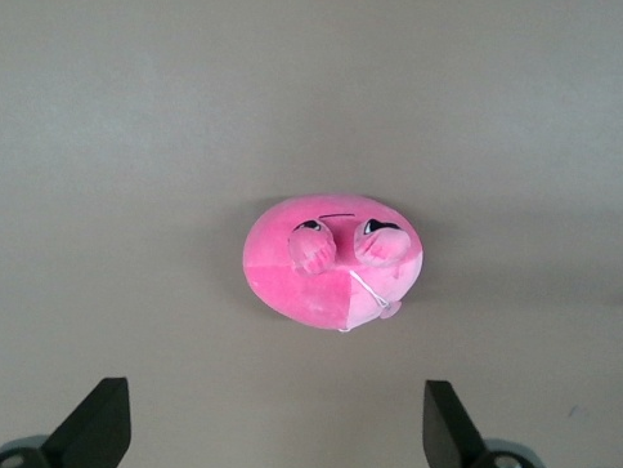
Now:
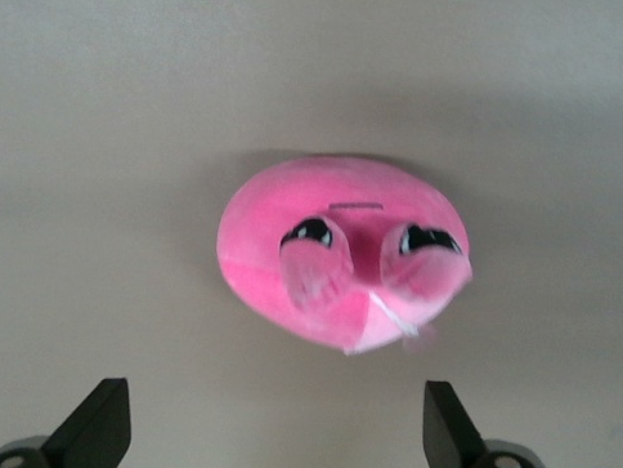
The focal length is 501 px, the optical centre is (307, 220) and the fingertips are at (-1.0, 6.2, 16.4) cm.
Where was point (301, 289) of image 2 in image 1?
[303, 257]
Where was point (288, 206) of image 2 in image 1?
[292, 220]
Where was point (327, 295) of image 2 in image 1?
[320, 259]
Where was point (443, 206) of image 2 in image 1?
[398, 217]
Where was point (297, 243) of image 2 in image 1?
[299, 230]
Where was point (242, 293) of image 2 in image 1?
[263, 291]
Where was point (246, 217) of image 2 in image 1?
[263, 233]
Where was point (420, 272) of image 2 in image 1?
[377, 241]
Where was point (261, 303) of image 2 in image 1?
[277, 295]
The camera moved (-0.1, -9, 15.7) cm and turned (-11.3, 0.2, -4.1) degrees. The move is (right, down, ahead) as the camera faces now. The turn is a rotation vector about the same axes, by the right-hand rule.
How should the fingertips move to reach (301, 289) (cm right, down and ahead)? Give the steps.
In image 1: (303, 257)
Lens distortion: small
With the camera's turn undone = (303, 257) rotated by (11.3, -0.2, 4.1) degrees = (302, 157)
Disparity in y = 157 - 289 = -132 px
Pixels from centre = 157 - 220 = -63 px
Depth = (focal length * move down - pixels from centre * move ahead) / disparity = (501 * (-9) - (-63) * 15.7) / (-132) = (-4509 - (-989.1)) / (-132) = -3519.9 / (-132) = 26.7 cm
Right of the camera = (x - centre x) * depth / focal length = (301 - 307) * 26.7 / 501 = -0.3 cm
Down from the camera = (y - centre y) * depth / focal length = (289 - 220) * 26.7 / 501 = 3.7 cm
Offset = (right, down, depth) - fingertips = (-0.3, 3.7, 26.7) - (-1.0, 6.2, 16.4) = (0.7, -2.5, 10.3) cm
Between the fingers? no
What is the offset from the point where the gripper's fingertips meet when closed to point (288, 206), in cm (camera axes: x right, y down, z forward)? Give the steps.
In image 1: (292, 220)
Lens distortion: small
With the camera's turn undone = (292, 220) rotated by (11.3, -0.2, 4.1) degrees = (294, 119)
Disparity in y = 119 - 206 = -87 px
Pixels from centre = 119 - 220 = -101 px
Depth = (focal length * move down - pixels from centre * move ahead) / disparity = (501 * (-9) - (-101) * 15.7) / (-87) = (-4509 - (-1585.7)) / (-87) = -2923.3 / (-87) = 33.6 cm
Right of the camera = (x - centre x) * depth / focal length = (288 - 307) * 33.6 / 501 = -1.3 cm
Down from the camera = (y - centre y) * depth / focal length = (206 - 220) * 33.6 / 501 = -0.9 cm
Offset = (right, down, depth) - fingertips = (-1.3, -0.9, 33.6) - (-1.0, 6.2, 16.4) = (-0.3, -7.1, 17.2) cm
Between the fingers? no
